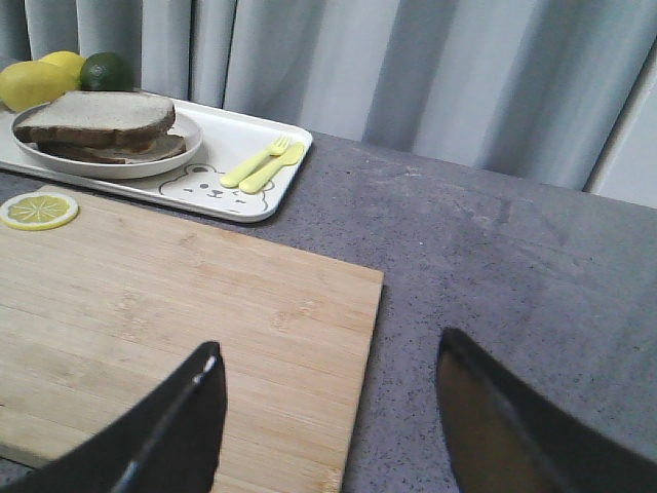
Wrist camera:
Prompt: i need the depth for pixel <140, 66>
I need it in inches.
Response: 31.4 inches

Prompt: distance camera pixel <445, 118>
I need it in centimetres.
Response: 74.8 centimetres

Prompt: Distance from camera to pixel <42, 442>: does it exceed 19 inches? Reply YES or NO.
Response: NO

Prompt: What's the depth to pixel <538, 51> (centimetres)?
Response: 66.6 centimetres

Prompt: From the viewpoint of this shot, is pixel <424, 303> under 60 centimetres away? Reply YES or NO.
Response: YES

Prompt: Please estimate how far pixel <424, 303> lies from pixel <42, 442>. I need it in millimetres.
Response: 298 millimetres

